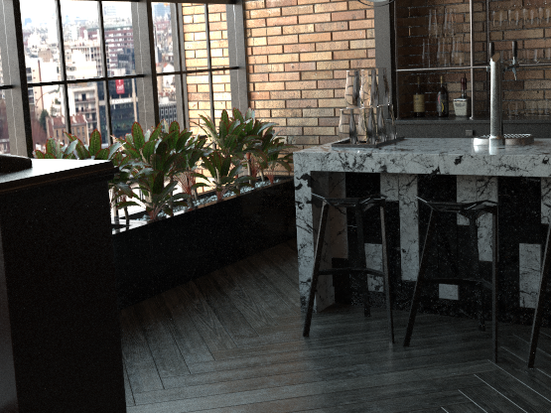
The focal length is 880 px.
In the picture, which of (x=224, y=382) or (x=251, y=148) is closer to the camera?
(x=224, y=382)

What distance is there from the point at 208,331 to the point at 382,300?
3.26ft

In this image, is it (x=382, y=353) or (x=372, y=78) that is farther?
(x=372, y=78)

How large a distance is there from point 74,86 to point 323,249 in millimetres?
1928

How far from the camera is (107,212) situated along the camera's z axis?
8.56ft

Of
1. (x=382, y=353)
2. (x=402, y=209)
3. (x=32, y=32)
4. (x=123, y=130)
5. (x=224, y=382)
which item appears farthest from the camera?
(x=123, y=130)

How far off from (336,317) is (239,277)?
1103mm

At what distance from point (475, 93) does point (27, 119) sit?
3.15 meters

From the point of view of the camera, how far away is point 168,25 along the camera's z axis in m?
6.33

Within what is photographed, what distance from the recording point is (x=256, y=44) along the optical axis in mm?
7051

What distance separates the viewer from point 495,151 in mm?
4382

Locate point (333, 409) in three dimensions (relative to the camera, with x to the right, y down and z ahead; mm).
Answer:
(231, 822, 3601)

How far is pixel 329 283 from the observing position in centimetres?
503

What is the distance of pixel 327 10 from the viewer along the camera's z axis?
6685 mm

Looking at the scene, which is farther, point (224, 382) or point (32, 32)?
point (32, 32)

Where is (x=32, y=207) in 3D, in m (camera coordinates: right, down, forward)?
(-0.66, 0.00, 2.34)

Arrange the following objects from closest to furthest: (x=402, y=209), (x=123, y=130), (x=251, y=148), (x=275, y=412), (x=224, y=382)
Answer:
(x=275, y=412) < (x=224, y=382) < (x=402, y=209) < (x=123, y=130) < (x=251, y=148)

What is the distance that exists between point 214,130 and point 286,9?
1.28 m

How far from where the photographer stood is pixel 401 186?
475 centimetres

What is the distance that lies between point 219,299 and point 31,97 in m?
1.66

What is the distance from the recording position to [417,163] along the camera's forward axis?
14.6ft

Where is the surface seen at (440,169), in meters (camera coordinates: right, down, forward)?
(0.81, -0.18, 4.41)

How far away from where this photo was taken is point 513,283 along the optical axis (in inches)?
179
